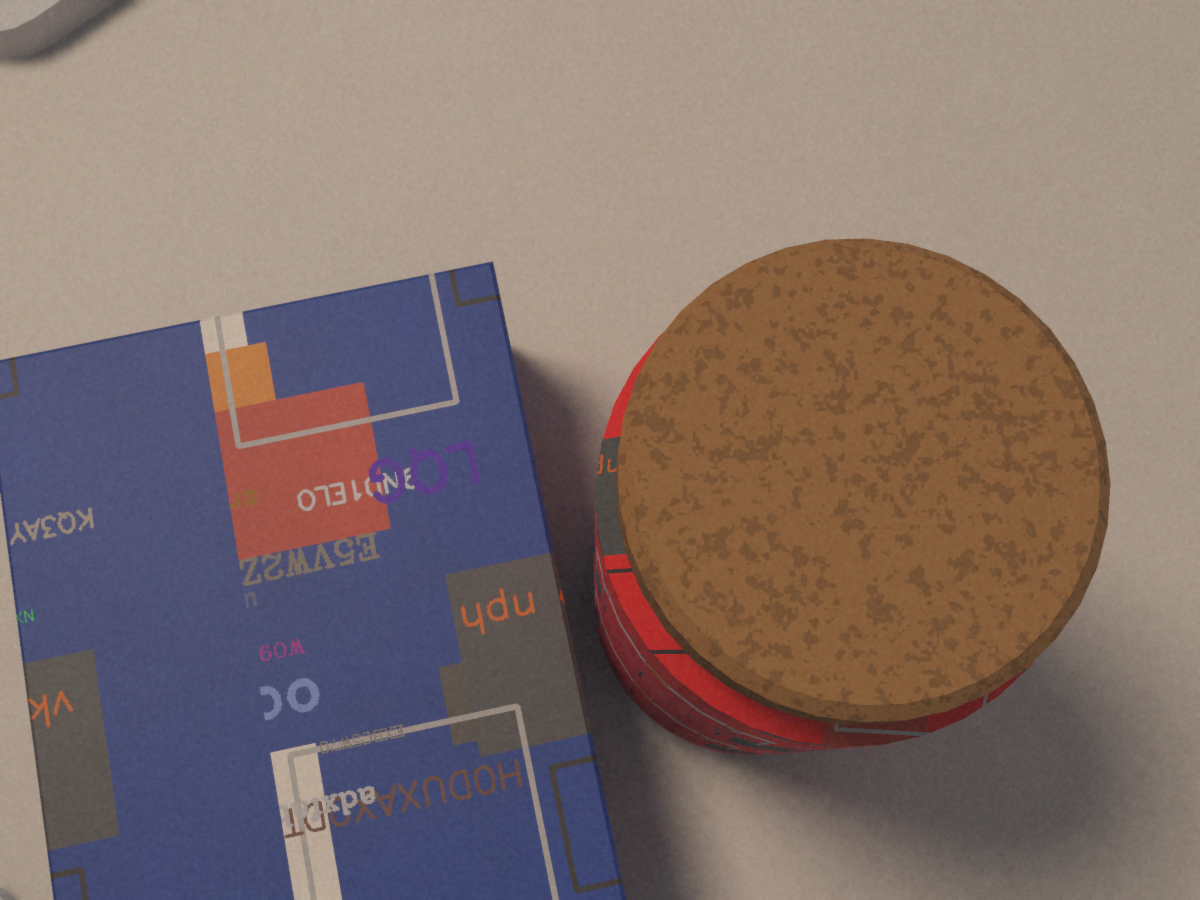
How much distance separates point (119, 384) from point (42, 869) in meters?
0.115

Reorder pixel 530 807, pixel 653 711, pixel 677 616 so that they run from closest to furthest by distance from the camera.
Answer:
pixel 677 616
pixel 530 807
pixel 653 711

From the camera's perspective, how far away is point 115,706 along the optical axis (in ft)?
0.901

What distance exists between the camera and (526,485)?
11.18 inches

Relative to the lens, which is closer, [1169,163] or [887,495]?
[887,495]

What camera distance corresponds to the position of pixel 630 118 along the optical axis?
1.196 ft

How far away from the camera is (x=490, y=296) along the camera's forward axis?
0.958 feet

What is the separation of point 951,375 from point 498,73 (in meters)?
0.204

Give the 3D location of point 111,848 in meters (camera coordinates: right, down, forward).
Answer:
(-0.089, 0.072, 0.269)

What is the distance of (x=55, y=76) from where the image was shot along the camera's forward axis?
1.200 ft

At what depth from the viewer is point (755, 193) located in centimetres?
36.1

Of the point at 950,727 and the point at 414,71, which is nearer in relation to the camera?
the point at 950,727

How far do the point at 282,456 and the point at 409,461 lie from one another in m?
0.024

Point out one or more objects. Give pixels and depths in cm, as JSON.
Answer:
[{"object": "jar", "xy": [843, 502], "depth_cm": 19.1}]

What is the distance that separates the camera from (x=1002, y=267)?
1.171 ft

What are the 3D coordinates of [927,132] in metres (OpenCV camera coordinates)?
(0.080, -0.078, 0.364)

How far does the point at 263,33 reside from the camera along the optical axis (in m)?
0.369
